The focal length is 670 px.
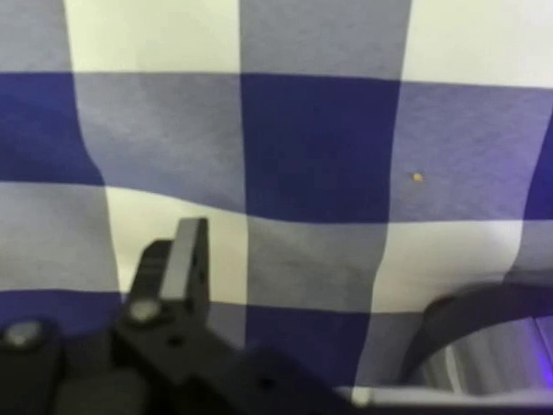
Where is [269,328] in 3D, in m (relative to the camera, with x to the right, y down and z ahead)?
(-0.002, 0.038, 0.216)

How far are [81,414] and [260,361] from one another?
0.114ft

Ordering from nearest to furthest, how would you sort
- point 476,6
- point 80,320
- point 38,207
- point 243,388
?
point 243,388, point 476,6, point 38,207, point 80,320

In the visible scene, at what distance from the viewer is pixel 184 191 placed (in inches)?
7.07

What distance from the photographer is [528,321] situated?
0.183 m

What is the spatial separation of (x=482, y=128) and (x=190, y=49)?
0.075 m

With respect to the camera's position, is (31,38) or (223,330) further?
(223,330)

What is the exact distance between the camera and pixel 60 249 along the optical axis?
19.6cm

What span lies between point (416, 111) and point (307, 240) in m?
0.049

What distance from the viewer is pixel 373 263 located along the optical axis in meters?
0.198

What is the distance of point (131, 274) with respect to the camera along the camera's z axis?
20.3 cm

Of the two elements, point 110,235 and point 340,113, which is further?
point 110,235

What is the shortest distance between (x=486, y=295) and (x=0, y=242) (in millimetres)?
141

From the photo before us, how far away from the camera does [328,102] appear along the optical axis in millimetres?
163

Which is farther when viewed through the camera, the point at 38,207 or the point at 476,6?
the point at 38,207

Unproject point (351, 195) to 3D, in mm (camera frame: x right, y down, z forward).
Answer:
(20, -3, 182)

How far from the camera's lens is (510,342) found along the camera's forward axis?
0.180 meters

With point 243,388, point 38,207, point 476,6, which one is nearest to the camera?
point 243,388

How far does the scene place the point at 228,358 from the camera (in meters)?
0.098

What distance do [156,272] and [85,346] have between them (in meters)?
0.024

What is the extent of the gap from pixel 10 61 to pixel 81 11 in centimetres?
2.2

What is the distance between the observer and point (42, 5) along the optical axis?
0.480 ft

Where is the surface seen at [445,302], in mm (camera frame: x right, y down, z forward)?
(51, 29, 206)
